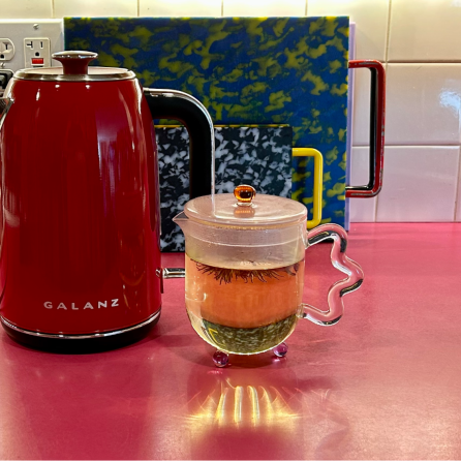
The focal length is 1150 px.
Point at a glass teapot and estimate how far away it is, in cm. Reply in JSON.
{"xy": [255, 270], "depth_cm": 92.5}
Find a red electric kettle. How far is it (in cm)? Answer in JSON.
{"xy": [85, 201], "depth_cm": 94.0}
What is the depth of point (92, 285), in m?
0.957
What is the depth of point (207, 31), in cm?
122.8
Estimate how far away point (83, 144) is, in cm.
93.1
